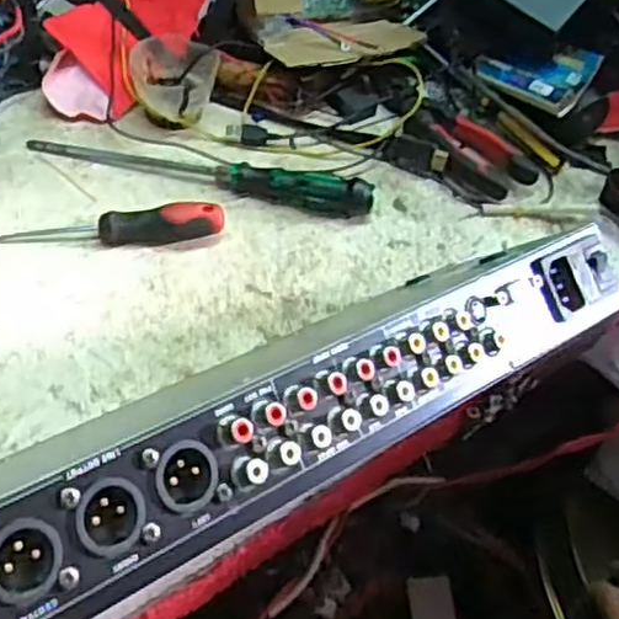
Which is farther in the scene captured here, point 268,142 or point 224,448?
point 268,142

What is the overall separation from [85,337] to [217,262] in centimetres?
9.6

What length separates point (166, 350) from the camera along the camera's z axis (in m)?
0.468

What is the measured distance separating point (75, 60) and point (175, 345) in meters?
0.253

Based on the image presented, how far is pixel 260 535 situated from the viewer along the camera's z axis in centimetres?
42.3

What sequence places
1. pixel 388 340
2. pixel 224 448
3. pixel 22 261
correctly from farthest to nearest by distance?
pixel 22 261
pixel 388 340
pixel 224 448

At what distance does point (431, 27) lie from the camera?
0.661m

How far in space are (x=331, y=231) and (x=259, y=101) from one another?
0.134 m

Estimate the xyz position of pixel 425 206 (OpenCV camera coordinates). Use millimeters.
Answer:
(80, -73, 569)

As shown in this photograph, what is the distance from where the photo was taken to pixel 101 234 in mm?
501

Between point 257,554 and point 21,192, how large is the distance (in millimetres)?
274

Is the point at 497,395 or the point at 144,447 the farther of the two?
the point at 497,395

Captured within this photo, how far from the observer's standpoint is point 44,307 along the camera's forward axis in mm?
474

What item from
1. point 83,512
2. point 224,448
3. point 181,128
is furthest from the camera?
point 181,128

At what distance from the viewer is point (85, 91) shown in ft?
1.895

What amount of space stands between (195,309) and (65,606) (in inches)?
10.27

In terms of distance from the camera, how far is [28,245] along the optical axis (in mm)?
501

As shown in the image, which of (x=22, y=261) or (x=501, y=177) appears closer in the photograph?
(x=22, y=261)

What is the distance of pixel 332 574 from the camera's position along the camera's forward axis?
29.87 inches

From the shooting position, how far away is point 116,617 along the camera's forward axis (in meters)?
0.383

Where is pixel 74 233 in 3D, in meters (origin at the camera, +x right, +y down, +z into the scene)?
(-0.150, -0.048, 0.509)

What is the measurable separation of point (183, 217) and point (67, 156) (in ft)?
0.370

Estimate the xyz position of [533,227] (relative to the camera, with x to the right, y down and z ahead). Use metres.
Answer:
(0.153, -0.058, 0.571)
